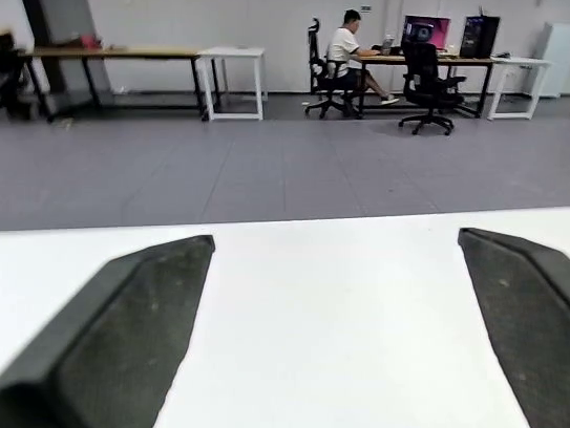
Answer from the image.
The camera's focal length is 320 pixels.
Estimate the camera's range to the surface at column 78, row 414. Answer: 51mm
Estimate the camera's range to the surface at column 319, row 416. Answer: 224mm
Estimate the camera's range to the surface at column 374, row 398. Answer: 233mm
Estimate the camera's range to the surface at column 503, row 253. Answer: 68mm
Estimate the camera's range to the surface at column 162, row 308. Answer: 73mm
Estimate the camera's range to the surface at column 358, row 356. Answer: 267mm
